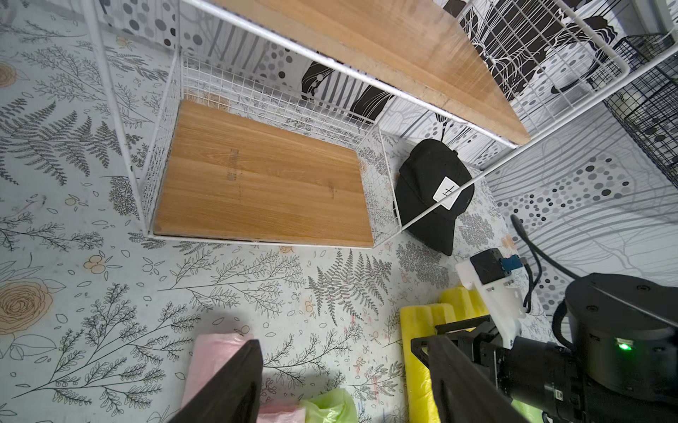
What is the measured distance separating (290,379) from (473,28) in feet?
2.037

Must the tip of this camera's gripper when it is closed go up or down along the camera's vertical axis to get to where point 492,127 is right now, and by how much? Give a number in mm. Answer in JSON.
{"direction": "up", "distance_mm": 117}

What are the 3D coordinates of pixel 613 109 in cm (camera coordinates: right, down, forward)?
(56.8, -20.5, 50.0)

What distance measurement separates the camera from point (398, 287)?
39.7cm

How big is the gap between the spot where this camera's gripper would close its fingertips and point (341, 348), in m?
0.242

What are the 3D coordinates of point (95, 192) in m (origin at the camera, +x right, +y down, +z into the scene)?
(-0.260, -0.020, 0.249)

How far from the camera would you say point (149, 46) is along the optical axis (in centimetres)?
35.4

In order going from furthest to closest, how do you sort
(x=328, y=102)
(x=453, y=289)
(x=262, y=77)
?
(x=328, y=102), (x=262, y=77), (x=453, y=289)

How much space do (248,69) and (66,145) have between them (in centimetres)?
28.3

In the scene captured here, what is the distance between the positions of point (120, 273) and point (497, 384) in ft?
1.244

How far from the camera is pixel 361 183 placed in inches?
18.16

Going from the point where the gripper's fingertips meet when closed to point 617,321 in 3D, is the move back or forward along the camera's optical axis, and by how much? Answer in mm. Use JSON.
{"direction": "forward", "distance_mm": 66}

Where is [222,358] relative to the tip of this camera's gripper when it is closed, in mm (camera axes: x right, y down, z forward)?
(-106, 69, 113)

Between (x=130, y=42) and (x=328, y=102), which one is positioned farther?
(x=328, y=102)

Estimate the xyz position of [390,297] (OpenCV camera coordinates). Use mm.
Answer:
(74, 127, 380)

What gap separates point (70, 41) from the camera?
30.2cm

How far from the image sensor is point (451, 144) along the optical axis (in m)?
0.717

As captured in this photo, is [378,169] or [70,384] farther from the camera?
[378,169]

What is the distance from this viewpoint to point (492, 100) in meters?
0.216

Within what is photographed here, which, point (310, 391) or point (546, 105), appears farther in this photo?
point (546, 105)

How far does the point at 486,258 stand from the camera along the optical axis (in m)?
0.268

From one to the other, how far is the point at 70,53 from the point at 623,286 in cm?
60.8

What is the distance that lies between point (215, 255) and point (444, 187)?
0.422 metres

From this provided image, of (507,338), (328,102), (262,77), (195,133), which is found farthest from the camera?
(328,102)

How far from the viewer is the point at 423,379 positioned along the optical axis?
1.001 feet

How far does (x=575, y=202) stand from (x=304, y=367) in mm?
755

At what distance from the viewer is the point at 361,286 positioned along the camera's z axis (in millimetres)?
363
